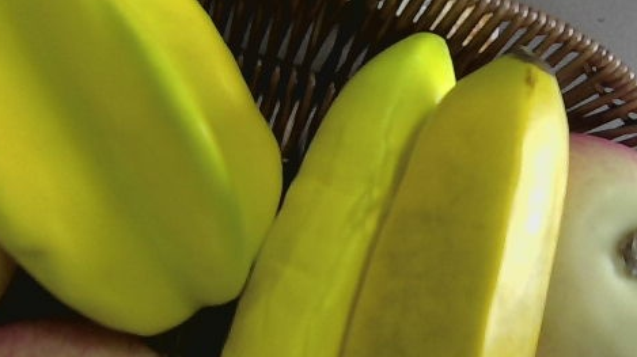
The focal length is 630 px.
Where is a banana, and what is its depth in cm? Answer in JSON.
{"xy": [438, 352], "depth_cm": 10.7}
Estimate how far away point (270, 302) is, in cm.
12.5
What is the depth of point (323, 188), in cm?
12.9
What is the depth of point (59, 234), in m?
0.127
